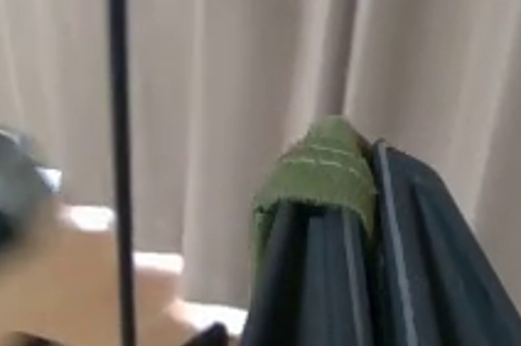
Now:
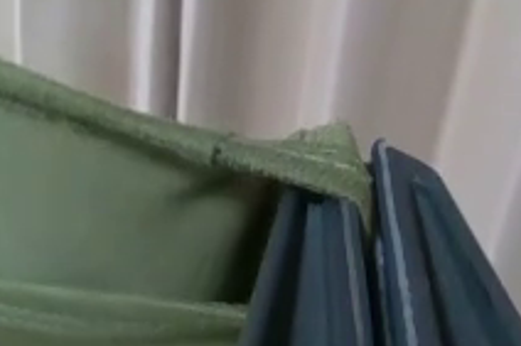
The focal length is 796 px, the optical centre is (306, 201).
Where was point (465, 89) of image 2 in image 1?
out of view
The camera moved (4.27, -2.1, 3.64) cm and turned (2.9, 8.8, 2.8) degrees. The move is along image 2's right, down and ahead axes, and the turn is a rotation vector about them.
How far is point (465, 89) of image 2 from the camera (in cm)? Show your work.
Same point in image 1: out of view, so can't triangulate
Depth by eye ≈ 72.2 cm
